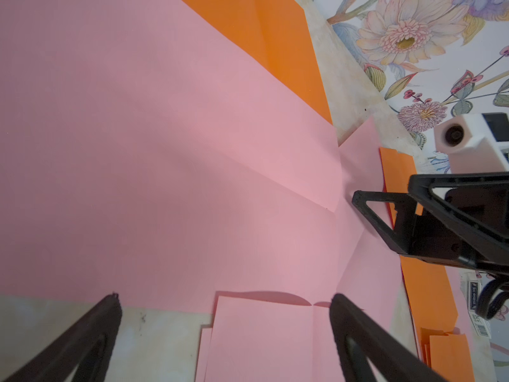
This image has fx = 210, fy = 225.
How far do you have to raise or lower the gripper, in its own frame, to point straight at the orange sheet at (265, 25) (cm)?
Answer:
12.9cm up
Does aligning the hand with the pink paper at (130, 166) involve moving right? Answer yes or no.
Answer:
no
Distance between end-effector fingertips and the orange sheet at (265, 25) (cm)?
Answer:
26.1cm
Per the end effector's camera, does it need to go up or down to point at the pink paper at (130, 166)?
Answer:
up
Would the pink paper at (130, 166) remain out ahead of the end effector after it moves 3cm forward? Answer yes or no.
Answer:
yes
